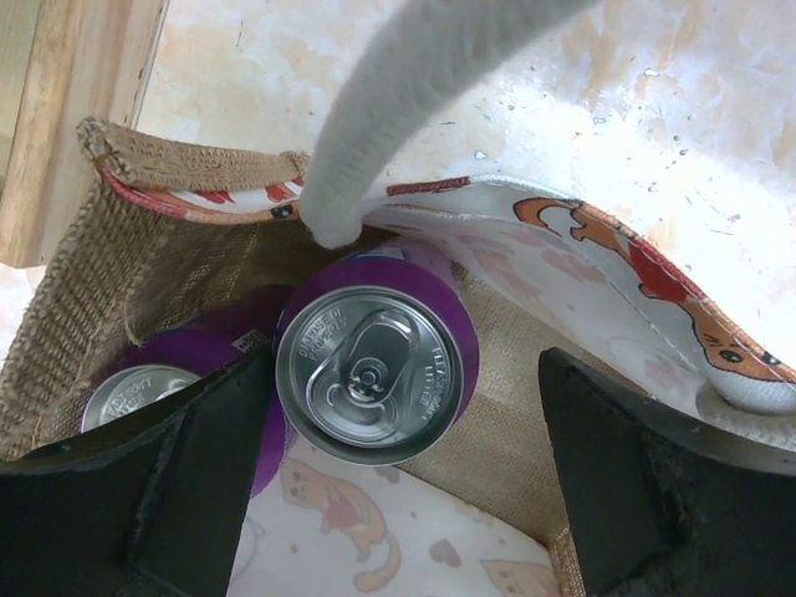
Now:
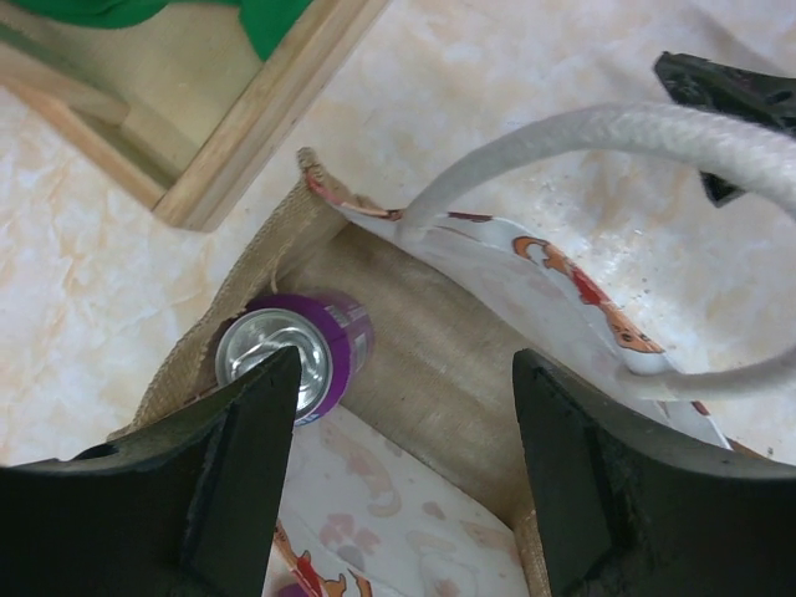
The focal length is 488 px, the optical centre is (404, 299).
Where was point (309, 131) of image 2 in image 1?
[167, 80]
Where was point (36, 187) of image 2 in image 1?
out of view
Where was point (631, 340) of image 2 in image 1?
moved
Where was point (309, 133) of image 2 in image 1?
[168, 83]
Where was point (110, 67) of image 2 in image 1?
out of view
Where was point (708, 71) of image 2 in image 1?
moved
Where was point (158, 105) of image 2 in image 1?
out of view
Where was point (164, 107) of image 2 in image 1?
out of view
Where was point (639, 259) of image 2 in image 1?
[662, 110]
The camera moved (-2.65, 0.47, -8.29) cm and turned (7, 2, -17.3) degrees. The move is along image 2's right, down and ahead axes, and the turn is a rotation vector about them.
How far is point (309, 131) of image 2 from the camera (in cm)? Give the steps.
Same point in image 1: (167, 80)
Lens distortion: small
Without the rotation = (167, 80) rotated by (-7, -2, 17.3) degrees = (224, 85)
Disparity in x = 224 - 309 = -85 px
Pixels from centre = 224 - 404 = -180 px
Depth = (focal length · move right - pixels from centre · move ahead) / disparity = (488 · (-2.65) - (-180) · (-8.29)) / (-85) = (-1293.2 - 1492.2) / (-85) = -2785.4 / (-85) = 32.8 cm
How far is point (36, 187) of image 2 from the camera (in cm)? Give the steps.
Same point in image 1: out of view, so can't triangulate
Depth by eye ≈ 34.4 cm
